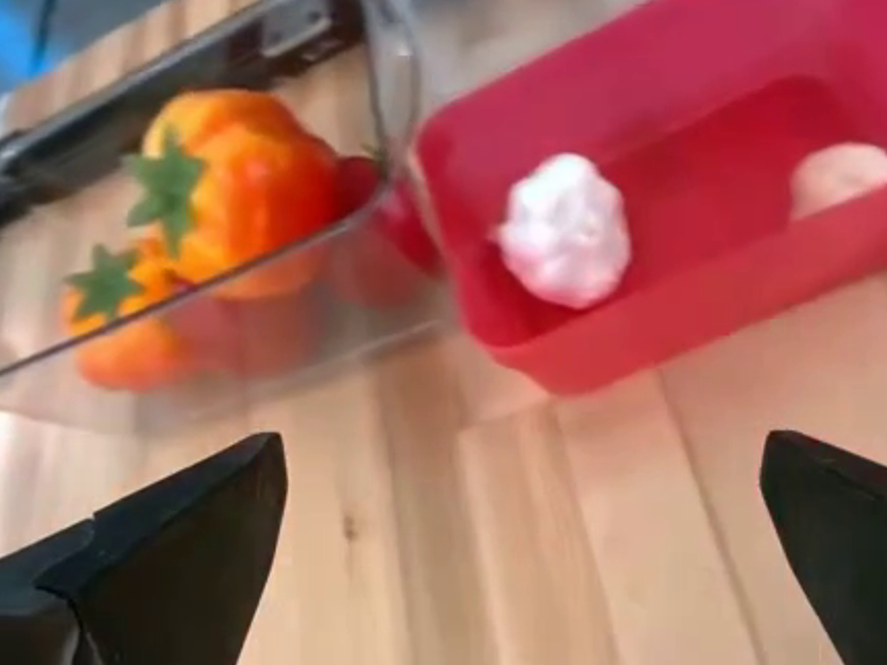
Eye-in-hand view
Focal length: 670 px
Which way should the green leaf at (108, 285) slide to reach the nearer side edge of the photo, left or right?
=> left
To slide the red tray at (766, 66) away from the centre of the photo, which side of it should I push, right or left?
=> left
